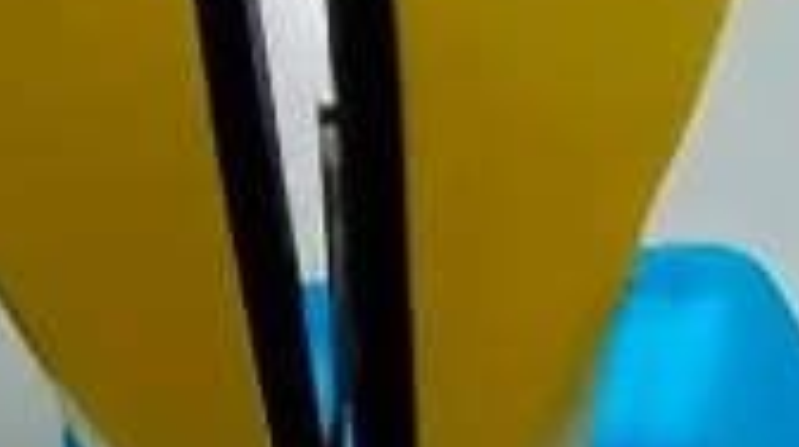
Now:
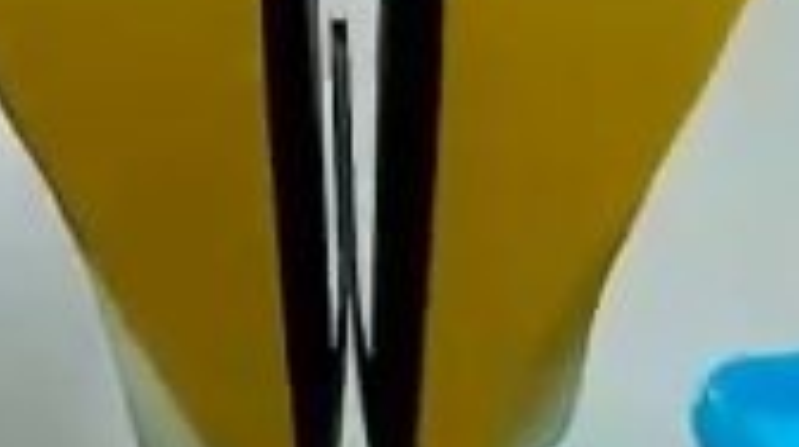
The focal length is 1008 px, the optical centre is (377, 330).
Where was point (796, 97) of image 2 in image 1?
hidden
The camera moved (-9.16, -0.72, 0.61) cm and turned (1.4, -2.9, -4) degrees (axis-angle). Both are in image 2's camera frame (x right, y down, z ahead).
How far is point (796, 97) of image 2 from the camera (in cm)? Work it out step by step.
Match in image 1: hidden, so can't triangulate
Depth ~ 33.2 cm
